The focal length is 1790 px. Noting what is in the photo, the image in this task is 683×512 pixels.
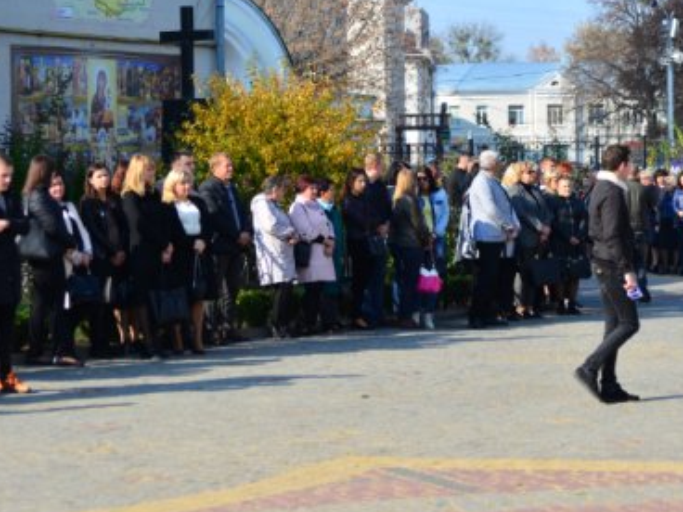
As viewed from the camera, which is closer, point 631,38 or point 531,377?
point 531,377

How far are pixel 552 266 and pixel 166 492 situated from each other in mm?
12254

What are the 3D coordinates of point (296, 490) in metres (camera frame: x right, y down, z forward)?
(-0.24, 1.25, 9.54)

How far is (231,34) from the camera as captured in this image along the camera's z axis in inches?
1188

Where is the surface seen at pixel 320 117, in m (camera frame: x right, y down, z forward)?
(-0.25, -1.60, 20.68)

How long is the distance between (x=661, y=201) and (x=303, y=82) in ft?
31.4

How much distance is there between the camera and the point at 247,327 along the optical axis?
18902 millimetres

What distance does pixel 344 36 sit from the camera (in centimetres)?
6145

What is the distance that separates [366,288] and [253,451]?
8.99 metres

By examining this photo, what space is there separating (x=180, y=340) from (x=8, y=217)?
134 inches

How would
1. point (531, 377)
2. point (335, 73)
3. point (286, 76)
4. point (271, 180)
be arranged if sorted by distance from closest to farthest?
point (531, 377) < point (271, 180) < point (286, 76) < point (335, 73)

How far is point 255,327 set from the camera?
19.0m

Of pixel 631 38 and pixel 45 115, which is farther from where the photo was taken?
pixel 631 38

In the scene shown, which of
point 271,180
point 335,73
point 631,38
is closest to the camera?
point 271,180

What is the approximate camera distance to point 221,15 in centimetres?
2871

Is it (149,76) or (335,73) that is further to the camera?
(335,73)

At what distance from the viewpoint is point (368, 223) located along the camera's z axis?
1943 cm

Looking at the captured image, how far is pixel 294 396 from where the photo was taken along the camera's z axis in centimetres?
1351

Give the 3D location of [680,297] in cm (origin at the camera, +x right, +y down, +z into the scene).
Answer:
(457, 56, 2406)

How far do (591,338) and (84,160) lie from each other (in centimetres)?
925

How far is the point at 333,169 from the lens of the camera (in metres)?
20.6

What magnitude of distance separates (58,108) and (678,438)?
15.9 meters

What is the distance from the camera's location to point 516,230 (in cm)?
1969
